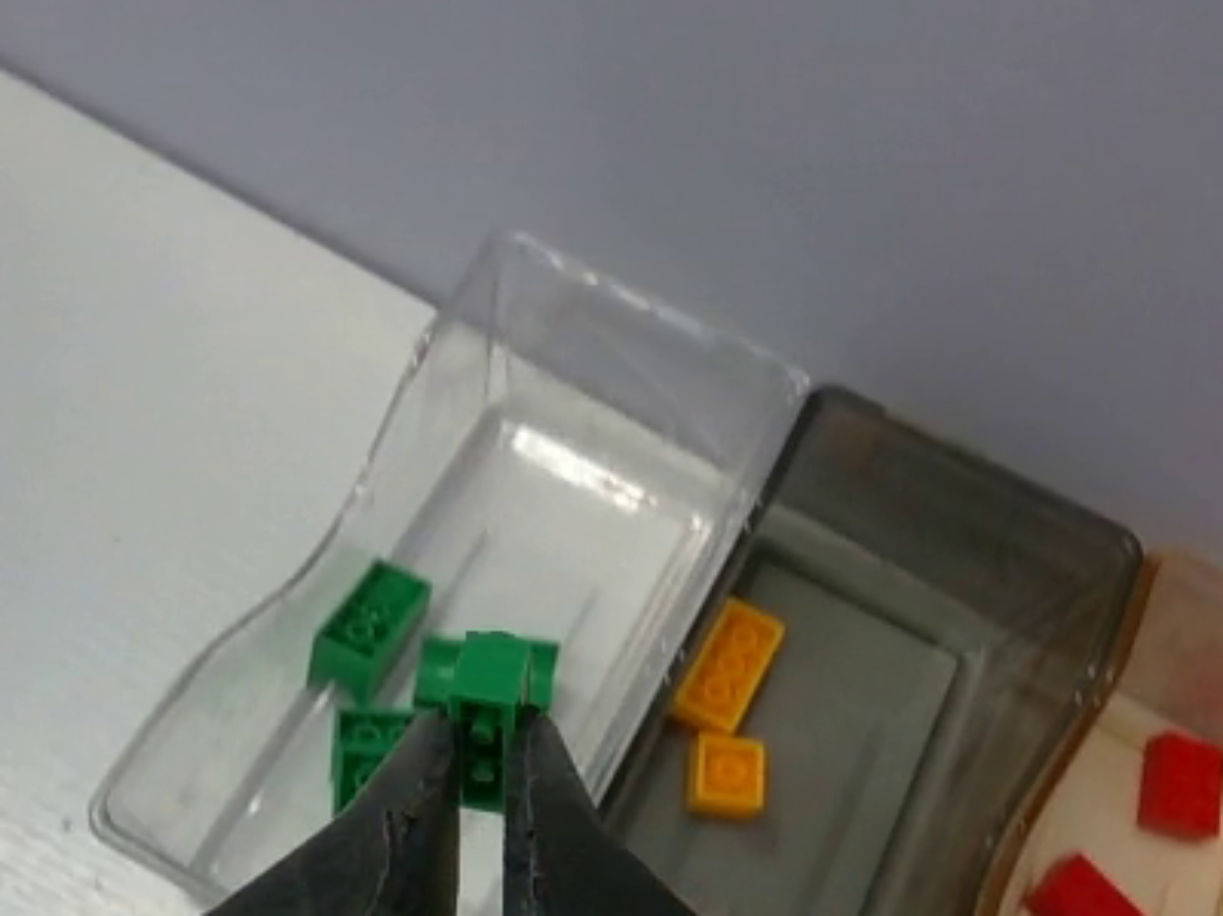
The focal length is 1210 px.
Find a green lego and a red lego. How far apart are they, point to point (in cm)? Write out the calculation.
Green lego: at (369, 626), depth ≈ 28.4 cm
Red lego: at (1086, 911), depth ≈ 28.3 cm
Difference in the image plane ≈ 18.2 cm
Depth difference = 28.4 - 28.3 = 0.1 cm
Total distance = sqrt(difference in the image plane^2 + depth difference^2) = sqrt(18.2^2 + 0.1^2) = 18.2 cm
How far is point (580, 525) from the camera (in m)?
0.321
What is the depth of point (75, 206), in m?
0.346
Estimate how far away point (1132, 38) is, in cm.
18.8
